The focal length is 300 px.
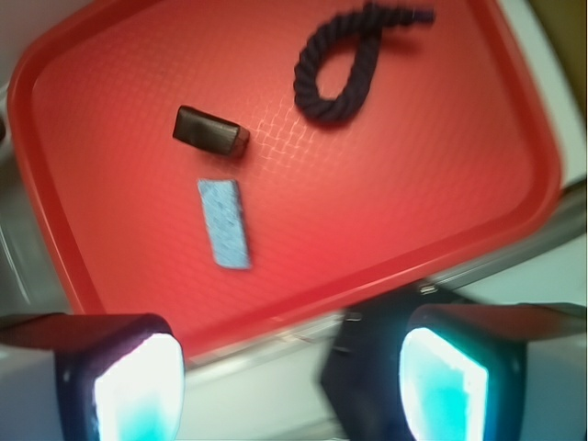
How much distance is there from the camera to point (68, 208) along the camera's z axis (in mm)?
259

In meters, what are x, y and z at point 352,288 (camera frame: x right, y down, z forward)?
(0.057, 0.050, 0.238)

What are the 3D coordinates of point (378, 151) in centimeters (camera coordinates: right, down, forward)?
(7.8, -5.8, 23.8)

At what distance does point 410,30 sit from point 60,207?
329 mm

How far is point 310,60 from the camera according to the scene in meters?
0.226

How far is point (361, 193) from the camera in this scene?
241 mm

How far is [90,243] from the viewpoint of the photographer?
0.260m

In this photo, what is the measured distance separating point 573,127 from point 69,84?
43.7cm

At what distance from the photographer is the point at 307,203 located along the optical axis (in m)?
0.245

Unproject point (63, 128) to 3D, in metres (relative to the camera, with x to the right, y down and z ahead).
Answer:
(-0.190, -0.085, 0.254)

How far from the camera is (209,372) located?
26.3cm

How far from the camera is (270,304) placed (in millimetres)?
253

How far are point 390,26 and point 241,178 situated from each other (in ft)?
0.529

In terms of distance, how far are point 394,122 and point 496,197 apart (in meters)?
0.102

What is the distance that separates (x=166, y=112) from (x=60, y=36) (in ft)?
0.403

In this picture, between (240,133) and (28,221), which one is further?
(28,221)

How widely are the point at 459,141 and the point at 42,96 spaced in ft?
1.185

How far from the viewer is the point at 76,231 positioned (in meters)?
0.260

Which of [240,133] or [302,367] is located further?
[302,367]

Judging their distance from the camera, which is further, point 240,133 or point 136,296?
point 136,296

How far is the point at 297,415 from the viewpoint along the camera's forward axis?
0.858 ft
